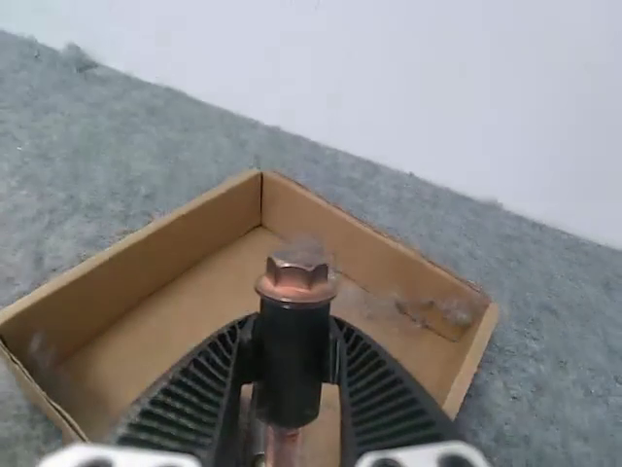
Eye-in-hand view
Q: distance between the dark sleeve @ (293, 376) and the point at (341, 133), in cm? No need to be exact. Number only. 31
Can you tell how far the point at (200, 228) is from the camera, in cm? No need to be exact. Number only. 27
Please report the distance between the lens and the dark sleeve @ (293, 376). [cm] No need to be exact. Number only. 11
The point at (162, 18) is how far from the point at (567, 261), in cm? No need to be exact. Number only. 39
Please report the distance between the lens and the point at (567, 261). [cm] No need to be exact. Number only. 33
